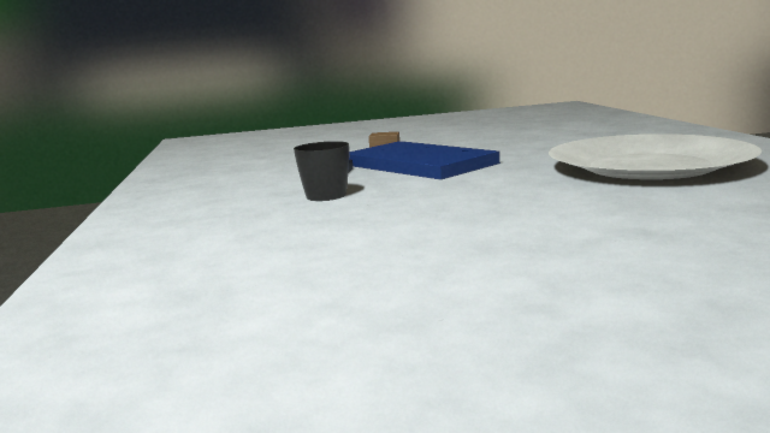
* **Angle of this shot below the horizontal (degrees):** 15 deg
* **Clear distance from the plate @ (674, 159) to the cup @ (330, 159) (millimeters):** 266 mm
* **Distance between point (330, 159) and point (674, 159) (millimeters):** 465 mm
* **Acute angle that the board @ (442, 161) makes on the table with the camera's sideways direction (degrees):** 48 deg
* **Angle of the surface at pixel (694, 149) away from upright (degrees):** 72 deg
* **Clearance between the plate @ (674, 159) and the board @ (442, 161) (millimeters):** 75 mm
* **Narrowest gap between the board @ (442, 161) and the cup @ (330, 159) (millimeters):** 115 mm
